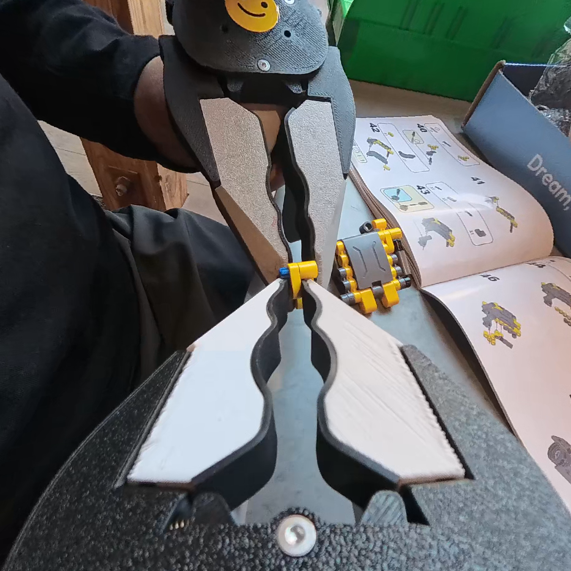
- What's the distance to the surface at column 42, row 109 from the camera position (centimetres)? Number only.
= 27.9
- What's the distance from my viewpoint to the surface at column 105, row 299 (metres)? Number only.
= 0.228
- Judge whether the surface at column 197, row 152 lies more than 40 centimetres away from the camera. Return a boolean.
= false
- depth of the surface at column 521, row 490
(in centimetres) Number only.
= 5.7
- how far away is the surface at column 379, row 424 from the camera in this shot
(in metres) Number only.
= 0.071
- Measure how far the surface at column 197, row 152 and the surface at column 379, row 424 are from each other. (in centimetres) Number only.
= 13.6
